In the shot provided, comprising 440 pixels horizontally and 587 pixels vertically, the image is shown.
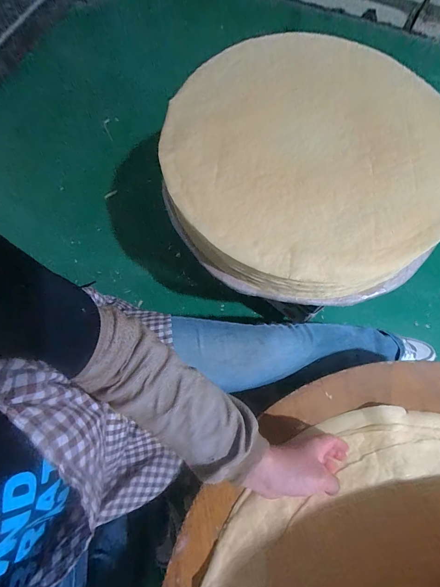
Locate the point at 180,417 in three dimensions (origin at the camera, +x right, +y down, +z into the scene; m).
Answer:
(-0.042, 0.134, 0.300)

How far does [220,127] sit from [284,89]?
16.2cm

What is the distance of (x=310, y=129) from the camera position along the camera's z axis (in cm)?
54.2

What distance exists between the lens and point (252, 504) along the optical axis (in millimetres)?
381

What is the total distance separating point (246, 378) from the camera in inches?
17.81

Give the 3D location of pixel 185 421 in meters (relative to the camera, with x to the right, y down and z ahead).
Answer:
(-0.037, 0.139, 0.300)

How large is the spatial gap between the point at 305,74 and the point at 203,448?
677 millimetres

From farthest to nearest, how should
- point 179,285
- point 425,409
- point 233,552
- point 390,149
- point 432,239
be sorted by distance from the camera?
point 179,285
point 390,149
point 432,239
point 425,409
point 233,552

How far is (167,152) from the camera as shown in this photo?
52.3 centimetres

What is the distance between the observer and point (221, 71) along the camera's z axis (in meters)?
0.58

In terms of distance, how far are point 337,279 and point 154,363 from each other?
0.30 metres

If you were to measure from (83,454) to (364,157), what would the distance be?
1.957ft

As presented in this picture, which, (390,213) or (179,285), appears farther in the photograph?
(179,285)

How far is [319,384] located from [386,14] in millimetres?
1362

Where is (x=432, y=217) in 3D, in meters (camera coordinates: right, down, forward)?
(0.347, -0.121, 0.467)

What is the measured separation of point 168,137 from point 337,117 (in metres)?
0.32

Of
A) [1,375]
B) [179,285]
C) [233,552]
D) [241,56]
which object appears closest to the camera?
[1,375]

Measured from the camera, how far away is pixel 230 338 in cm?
46.3

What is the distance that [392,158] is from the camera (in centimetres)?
51.6

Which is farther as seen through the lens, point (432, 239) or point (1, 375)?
point (432, 239)

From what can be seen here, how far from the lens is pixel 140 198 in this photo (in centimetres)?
88.5

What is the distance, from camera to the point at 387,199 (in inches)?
19.17

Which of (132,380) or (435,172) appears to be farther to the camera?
(435,172)
